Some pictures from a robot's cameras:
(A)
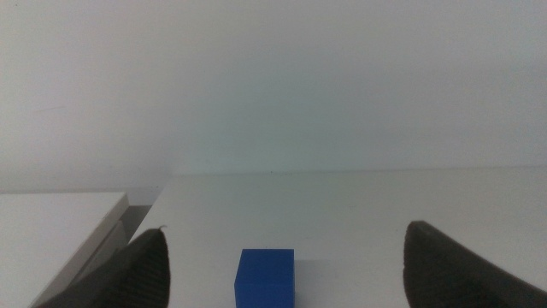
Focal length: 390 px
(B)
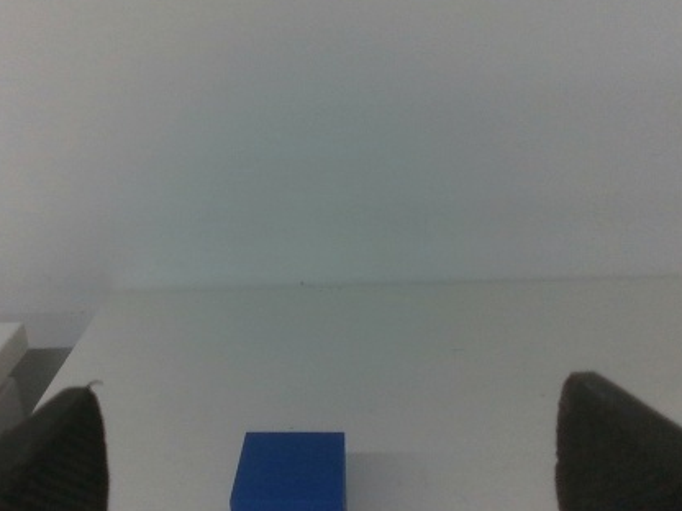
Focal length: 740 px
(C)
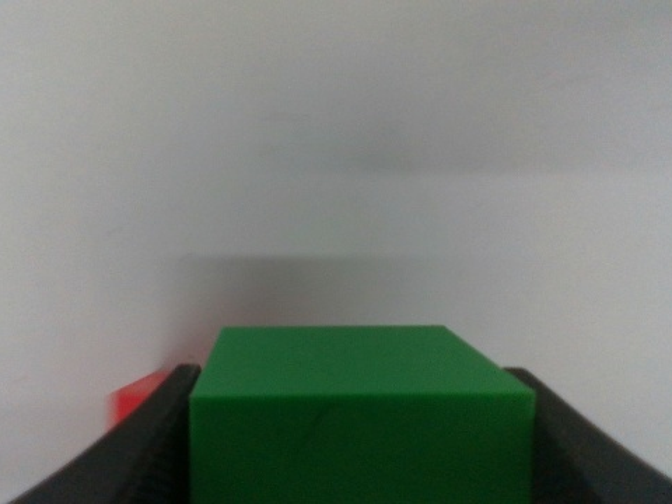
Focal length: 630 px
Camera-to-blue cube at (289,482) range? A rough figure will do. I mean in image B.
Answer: Close to 35cm.
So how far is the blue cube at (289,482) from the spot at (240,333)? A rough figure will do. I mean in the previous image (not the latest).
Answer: Around 25cm.
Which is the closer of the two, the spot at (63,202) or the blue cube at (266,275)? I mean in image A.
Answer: It's the blue cube at (266,275).
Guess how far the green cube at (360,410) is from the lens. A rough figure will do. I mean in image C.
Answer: Roughly 10cm.
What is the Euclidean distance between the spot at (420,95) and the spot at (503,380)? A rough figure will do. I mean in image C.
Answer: It comes to 16cm.
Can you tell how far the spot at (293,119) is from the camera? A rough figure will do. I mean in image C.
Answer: 25cm.
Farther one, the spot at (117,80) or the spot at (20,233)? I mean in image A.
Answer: The spot at (117,80) lies farther out.
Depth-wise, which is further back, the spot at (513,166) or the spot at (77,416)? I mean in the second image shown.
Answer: I'd go with the spot at (513,166).
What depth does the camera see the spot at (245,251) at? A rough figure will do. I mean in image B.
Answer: The depth is 65cm.
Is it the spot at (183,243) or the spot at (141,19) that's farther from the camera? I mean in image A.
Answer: The spot at (141,19), I'd say.
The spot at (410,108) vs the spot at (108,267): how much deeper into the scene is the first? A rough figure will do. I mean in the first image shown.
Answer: It's 52cm deeper.
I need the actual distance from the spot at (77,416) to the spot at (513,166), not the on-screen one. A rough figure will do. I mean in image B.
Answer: Around 55cm.
